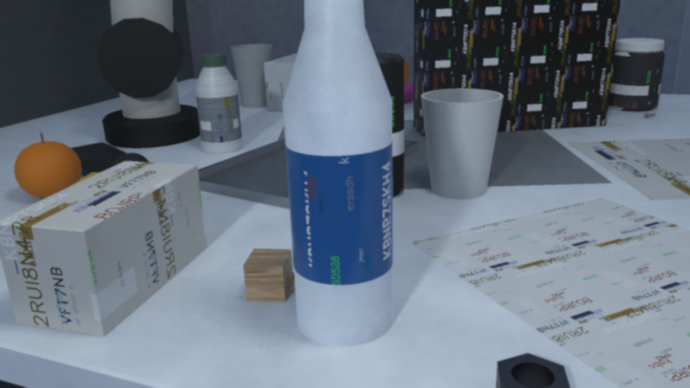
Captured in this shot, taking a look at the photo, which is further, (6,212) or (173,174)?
(6,212)

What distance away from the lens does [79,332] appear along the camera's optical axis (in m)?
0.370

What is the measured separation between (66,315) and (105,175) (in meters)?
0.117

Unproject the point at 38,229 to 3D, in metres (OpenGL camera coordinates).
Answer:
(-0.179, -0.021, -0.351)

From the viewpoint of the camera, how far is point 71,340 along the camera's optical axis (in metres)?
0.364

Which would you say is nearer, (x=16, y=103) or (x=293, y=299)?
(x=293, y=299)

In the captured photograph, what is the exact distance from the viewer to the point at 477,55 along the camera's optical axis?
2.551 feet

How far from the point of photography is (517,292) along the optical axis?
0.402m

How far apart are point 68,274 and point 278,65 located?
26.18 inches

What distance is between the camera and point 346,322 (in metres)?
0.343

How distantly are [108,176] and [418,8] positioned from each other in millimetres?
489

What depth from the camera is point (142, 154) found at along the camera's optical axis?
2.518ft

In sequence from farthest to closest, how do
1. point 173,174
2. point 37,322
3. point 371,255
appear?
point 173,174 → point 37,322 → point 371,255

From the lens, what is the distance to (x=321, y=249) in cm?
33.0

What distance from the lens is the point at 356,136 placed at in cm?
30.8

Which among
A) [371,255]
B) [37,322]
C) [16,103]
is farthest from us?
[16,103]

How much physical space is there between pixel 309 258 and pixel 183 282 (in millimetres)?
136

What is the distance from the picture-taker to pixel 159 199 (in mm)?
415

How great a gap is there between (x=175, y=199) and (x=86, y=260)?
0.316 ft

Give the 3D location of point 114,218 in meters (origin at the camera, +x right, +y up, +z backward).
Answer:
(-0.142, -0.015, -0.369)

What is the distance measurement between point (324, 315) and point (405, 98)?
701 millimetres

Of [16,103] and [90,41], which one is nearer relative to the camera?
[16,103]

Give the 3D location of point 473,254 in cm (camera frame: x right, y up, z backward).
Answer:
(9.9, -4.6, -45.8)
